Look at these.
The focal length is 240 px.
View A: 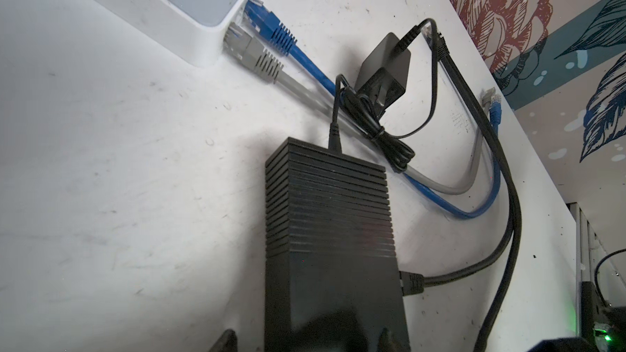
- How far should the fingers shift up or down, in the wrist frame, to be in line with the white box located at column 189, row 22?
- up 4 in
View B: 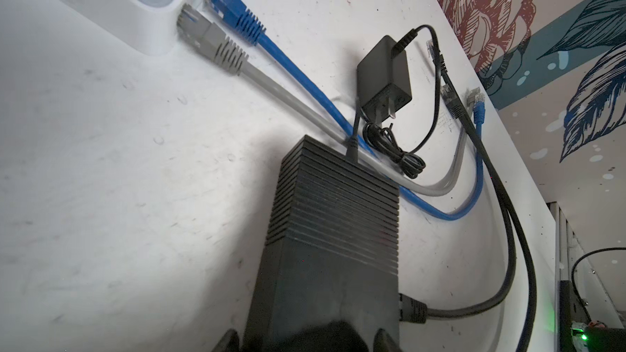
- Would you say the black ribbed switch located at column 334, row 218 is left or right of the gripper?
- right
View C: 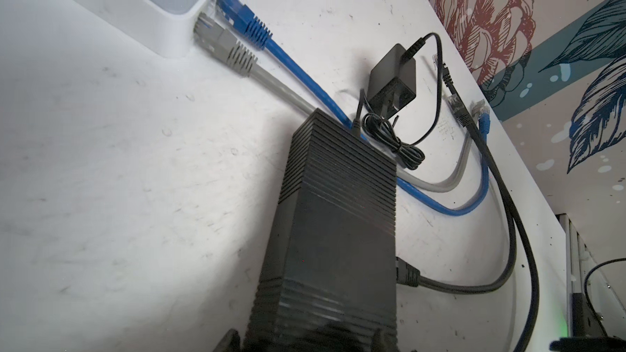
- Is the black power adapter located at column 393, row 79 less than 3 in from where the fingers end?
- no
